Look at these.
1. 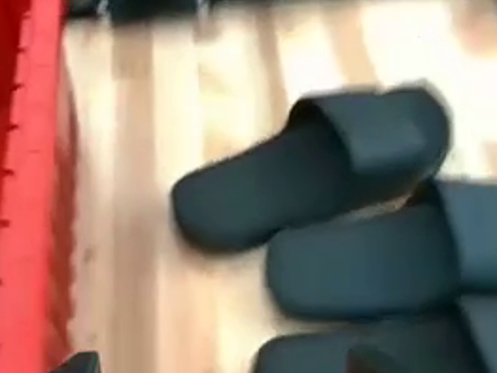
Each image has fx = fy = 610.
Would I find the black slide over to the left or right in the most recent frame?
right
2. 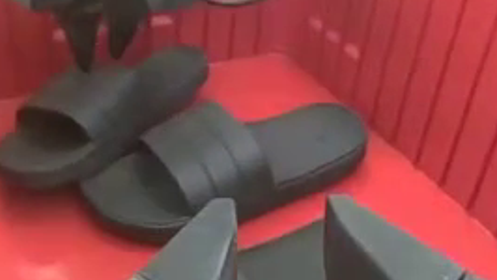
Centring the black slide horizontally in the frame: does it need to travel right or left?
right
